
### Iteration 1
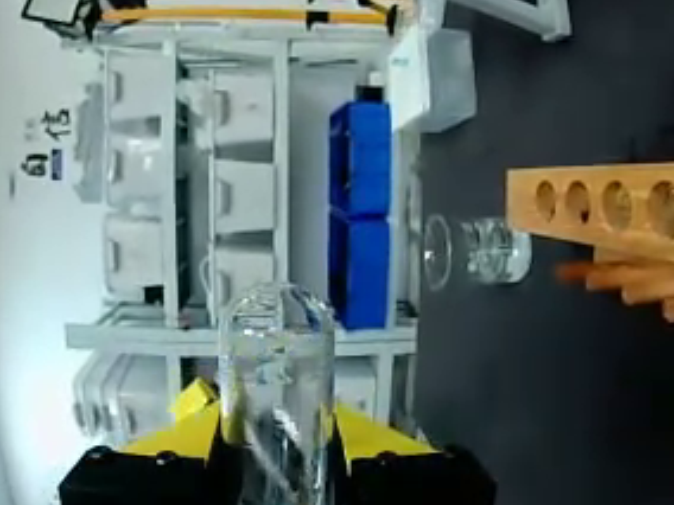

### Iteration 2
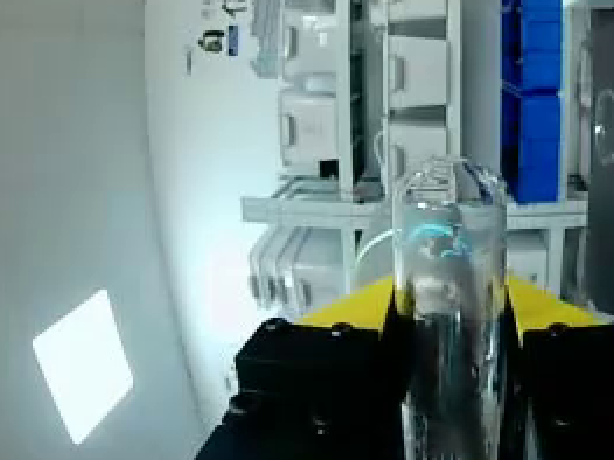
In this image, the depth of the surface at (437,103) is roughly 1.68 metres.
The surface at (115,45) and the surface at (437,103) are 1.71 metres apart.
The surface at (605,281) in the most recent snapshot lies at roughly 0.60 metres from the camera.
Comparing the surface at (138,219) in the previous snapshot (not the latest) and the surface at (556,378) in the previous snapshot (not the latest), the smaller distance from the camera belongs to the surface at (556,378) in the previous snapshot (not the latest).
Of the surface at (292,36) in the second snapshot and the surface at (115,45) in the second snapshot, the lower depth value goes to the surface at (292,36) in the second snapshot.
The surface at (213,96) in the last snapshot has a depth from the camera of 2.54 metres.
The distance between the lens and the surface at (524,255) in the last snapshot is 1.86 metres.
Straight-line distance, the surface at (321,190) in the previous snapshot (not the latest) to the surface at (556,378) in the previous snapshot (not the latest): 2.07 metres.
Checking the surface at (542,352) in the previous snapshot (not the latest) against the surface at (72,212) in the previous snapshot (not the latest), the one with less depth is the surface at (542,352) in the previous snapshot (not the latest).
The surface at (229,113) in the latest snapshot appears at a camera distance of 2.54 metres.
